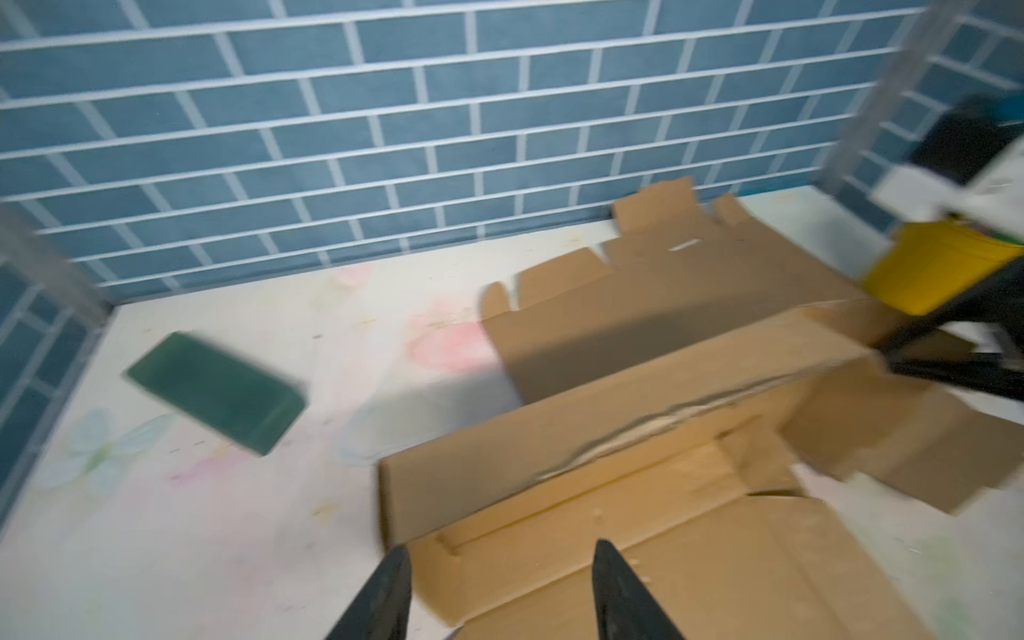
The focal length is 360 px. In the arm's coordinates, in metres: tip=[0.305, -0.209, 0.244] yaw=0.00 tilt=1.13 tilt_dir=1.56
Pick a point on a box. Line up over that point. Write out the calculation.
Box: pixel (688, 354)
Going straight down, the gripper lands at: (483, 622)
Gap right in the picture ≈ 0.119 m
Gap up in the picture ≈ 0.111 m
Picture right, in the arm's axes = (cos(yaw), sin(yaw)) = (cos(0.00), sin(0.00)) = (1.000, 0.000)
Picture up, in the arm's axes = (-sin(yaw), cos(yaw)) = (0.000, 1.000)
Move = gap right · picture right + gap up · picture up = 0.119 · (1.000, 0.000) + 0.111 · (0.000, 1.000) = (0.119, 0.111) m
Target = tip + move = (0.305, -0.209) + (0.119, 0.111) = (0.424, -0.098) m
Distance to move = √(0.119² + 0.111²) = 0.163 m
Lined up already (within 0.02 m)? 0.163 ≥ 0.02, so no
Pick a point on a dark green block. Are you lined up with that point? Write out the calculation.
Dark green block: pixel (240, 401)
Going straight down, the gripper lands at: (483, 622)
Gap right in the picture ≈ -0.256 m
Gap up in the picture ≈ 0.177 m
Picture right, in the arm's axes = (cos(yaw), sin(yaw)) = (cos(0.00), sin(0.00)) = (1.000, 0.000)
Picture up, in the arm's axes = (-sin(yaw), cos(yaw)) = (0.000, 1.000)
Move = gap right · picture right + gap up · picture up = -0.256 · (1.000, 0.000) + 0.177 · (0.000, 1.000) = (-0.256, 0.177) m
Target = tip + move = (0.305, -0.209) + (-0.256, 0.177) = (0.049, -0.032) m
Distance to move = √((-0.256)² + 0.177²) = 0.311 m
Lined up (within 0.02 m)? 0.311 ≥ 0.02, so no
